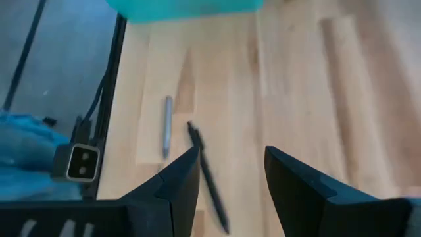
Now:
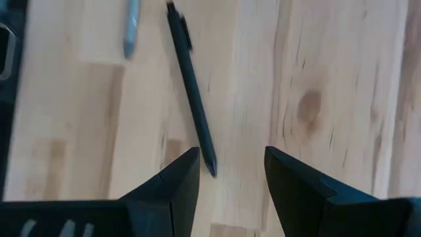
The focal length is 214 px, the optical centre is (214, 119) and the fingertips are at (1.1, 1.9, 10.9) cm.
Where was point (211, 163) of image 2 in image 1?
[225, 223]
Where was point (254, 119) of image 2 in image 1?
[249, 183]
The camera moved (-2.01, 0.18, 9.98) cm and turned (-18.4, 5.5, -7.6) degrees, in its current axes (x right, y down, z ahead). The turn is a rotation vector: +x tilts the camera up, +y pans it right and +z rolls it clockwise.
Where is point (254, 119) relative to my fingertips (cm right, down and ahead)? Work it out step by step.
Match in image 1: (249, 183)
Lens distortion: small
With the camera's turn undone = (249, 183) rotated by (18.4, -5.5, 7.6) degrees = (223, 115)
Parallax in x = 223 - 254 = -31 px
Pixels from centre = 223 - 214 = 9 px
Depth = (focal length · move right - pixels from centre · move ahead) / parallax = (214 · (-2.01) - 9 · 9.98) / (-31) = (-430.14 - 89.82) / (-31) = -519.96 / (-31) = 16.8 cm
Right of the camera = (x - centre x) · depth / focal length = (254 - 214) · 16.8 / 214 = 3.1 cm
Down from the camera = (y - centre y) · depth / focal length = (119 - 119) · 16.8 / 214 = 0.0 cm
From the fingertips = (right, down, depth) - fingertips = (3.1, 0.0, 16.8) - (1.1, 1.9, 10.9) = (2.0, -1.9, 5.9) cm
Between the fingers? no
